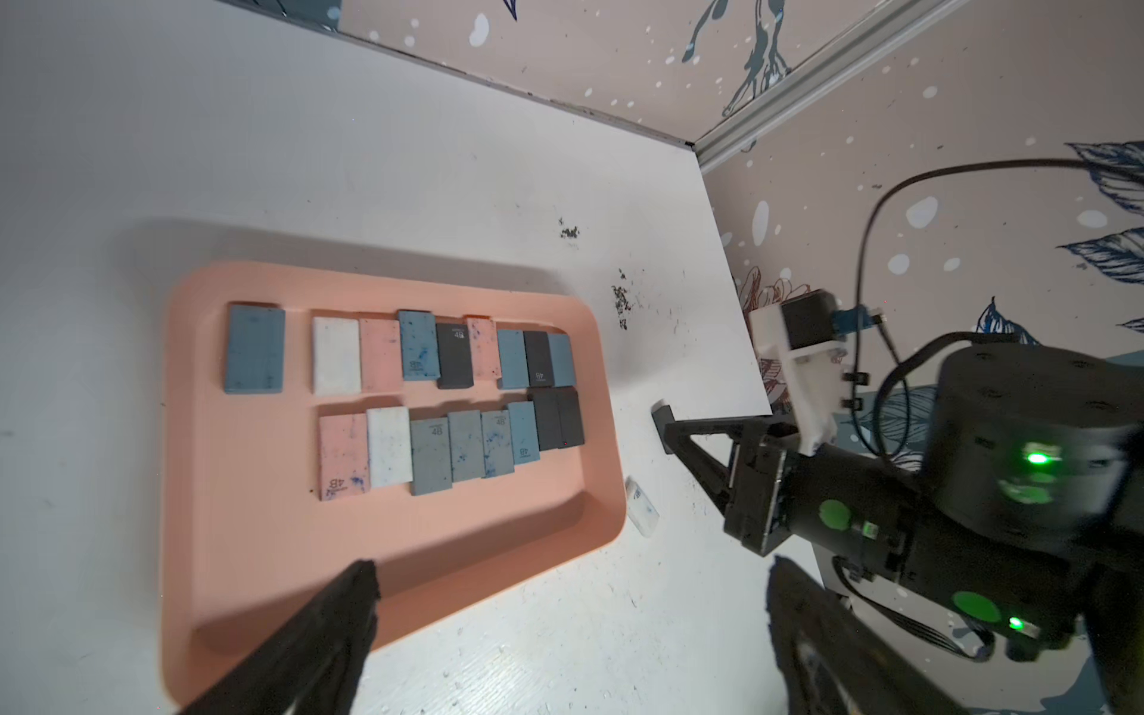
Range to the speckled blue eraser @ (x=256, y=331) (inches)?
8.7
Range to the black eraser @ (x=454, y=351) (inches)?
11.5
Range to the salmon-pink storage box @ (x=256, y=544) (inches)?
8.2
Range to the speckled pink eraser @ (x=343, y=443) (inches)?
9.3
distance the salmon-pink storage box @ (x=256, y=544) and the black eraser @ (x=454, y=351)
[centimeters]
14.9
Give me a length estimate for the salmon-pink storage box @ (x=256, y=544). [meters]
0.281
